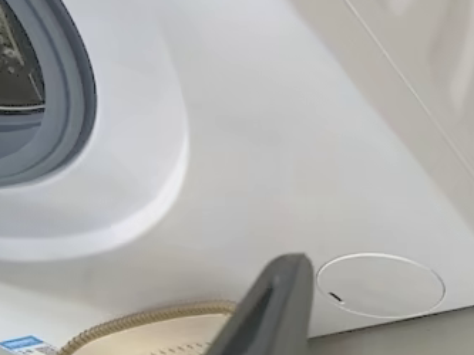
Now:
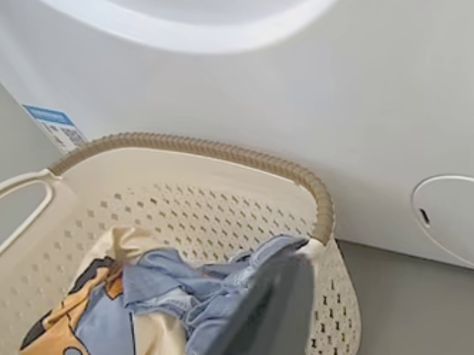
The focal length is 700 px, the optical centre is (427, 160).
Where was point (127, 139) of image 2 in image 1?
[88, 335]
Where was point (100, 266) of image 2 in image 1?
out of view
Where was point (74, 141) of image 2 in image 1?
[48, 354]
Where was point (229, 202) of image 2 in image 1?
[190, 350]
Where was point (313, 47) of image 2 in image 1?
[190, 209]
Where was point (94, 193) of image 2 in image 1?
out of view
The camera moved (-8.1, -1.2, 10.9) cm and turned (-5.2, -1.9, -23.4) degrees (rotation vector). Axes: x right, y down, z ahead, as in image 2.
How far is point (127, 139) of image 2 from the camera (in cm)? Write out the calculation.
Same point in image 1: (88, 335)
Lens distortion: small
Corrected for the turn = (88, 335) rotated by (5.2, 1.9, 23.4) degrees = (91, 129)
Disparity in x = 91 − 127 = -36 px
Pixels from centre = 91 − 427 = -336 px
Depth = (focal length × move right − pixels from centre × move ahead) ÷ disparity = (700 × (-8.1) − (-336) × 10.9) ÷ (-36) = (-5670 − (-3662.4)) ÷ (-36) = -2007.6 ÷ (-36) = 55.8 cm
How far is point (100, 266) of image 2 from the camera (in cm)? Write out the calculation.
Same point in image 1: out of view, so can't triangulate
Depth by eye ≈ 47.5 cm
